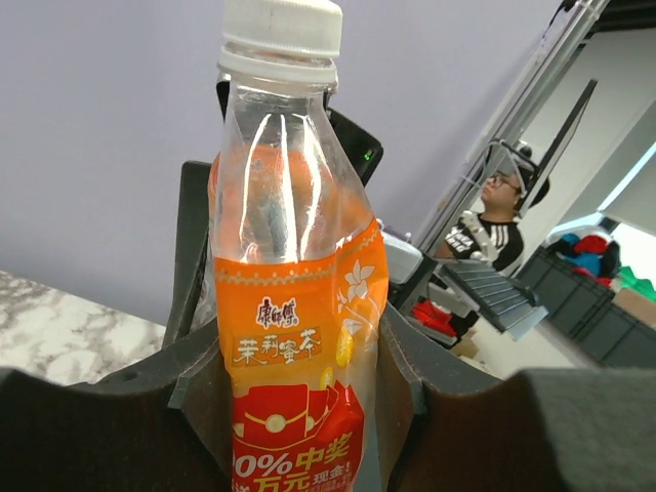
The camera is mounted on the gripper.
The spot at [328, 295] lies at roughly 9.7 centimeters from the camera.
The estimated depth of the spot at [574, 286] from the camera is 252.9 centimeters.
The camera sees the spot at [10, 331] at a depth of 57.2 centimeters.
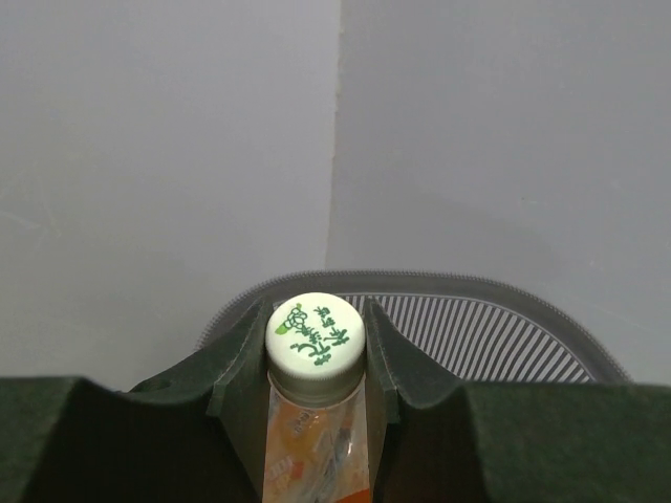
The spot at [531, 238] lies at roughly 37.6 centimeters from the camera.
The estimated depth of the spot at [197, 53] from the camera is 27.1 centimeters.
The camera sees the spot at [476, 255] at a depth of 41.7 centimeters.
